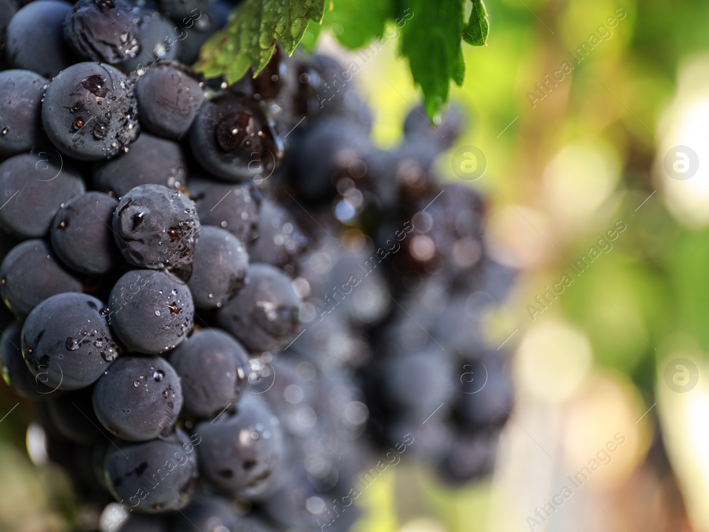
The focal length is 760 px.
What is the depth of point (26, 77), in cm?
10.4
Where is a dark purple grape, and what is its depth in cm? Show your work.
Pixel: (241, 447)
Edges: (223, 491), (259, 397)
Apparent size = √((259 − 223)² + (491 − 397)²) = 101 px
Real size ≈ 1.5 cm
Distance from the camera = focal length × real size ÷ apparent size = 760 × 1.5 ÷ 101 = 11.3 cm
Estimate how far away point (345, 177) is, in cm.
13.9
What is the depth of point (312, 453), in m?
0.141
